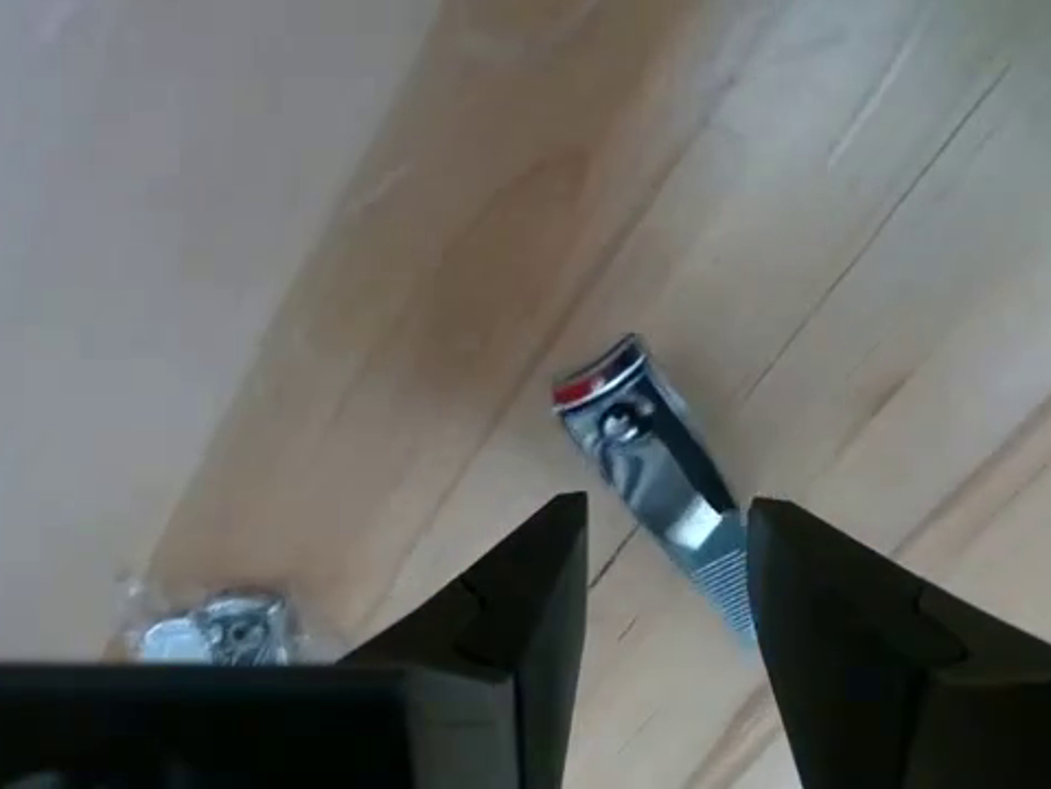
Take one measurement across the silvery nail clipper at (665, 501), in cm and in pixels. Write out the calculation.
Physical size ~ 1.5 cm
Endpoints: (639, 520), (714, 467)
Size in the image = sqrt((714 - 639)**2 + (520 - 467)**2) = 92 px
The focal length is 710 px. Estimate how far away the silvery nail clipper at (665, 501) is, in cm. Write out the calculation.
Distance from the camera = focal length * physical size / size in the image = 710 * 1.5 / 92 = 11.6 cm
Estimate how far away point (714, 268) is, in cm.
10.3
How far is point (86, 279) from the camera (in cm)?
9.4
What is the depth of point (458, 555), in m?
0.12
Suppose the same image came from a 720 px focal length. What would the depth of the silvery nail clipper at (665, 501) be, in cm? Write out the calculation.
Distance from the camera = focal length * physical size / size in the image = 720 * 1.5 / 92 = 11.7 cm
